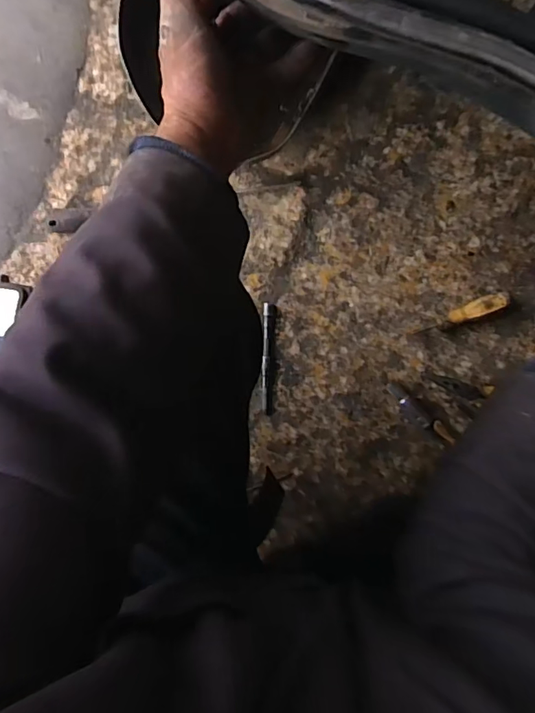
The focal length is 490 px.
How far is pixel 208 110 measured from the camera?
31.0cm

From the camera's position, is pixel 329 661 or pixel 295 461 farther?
pixel 295 461

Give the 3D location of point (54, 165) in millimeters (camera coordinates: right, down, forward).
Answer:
(-303, -273, 698)

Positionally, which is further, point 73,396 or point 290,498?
point 290,498

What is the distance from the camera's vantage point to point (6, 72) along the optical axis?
2.297 ft

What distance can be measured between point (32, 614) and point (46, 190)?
0.66 meters

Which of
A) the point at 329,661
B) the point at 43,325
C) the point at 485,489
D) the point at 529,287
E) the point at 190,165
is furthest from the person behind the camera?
the point at 529,287

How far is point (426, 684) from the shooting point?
229 millimetres

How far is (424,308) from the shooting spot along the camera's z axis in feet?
2.19

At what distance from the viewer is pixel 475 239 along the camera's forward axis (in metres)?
0.65

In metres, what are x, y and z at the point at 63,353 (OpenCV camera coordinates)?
(-0.107, -0.002, 0.258)

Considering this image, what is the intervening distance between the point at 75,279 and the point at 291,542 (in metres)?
0.55

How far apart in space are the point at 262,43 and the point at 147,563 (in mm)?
402

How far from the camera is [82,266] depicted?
0.928 ft

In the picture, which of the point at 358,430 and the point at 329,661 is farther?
the point at 358,430

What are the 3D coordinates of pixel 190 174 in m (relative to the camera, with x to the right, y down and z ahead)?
(-0.048, -0.113, 0.305)

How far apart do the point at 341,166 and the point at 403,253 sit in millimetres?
144

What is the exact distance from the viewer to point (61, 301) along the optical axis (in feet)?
0.89

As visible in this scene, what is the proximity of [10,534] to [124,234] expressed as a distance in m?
0.17

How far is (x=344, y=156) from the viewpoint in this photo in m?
0.66

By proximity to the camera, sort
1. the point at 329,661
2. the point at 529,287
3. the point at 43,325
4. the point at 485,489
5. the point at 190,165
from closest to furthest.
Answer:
the point at 329,661, the point at 43,325, the point at 190,165, the point at 485,489, the point at 529,287

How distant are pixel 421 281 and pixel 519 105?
0.34m

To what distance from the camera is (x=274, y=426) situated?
0.70 m
